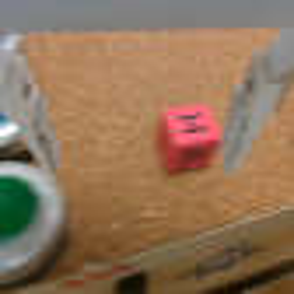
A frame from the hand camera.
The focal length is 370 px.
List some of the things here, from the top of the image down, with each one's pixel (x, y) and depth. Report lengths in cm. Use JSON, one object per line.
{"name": "red letter cube", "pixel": [187, 138], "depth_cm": 25.1}
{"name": "green push button", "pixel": [19, 204], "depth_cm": 20.0}

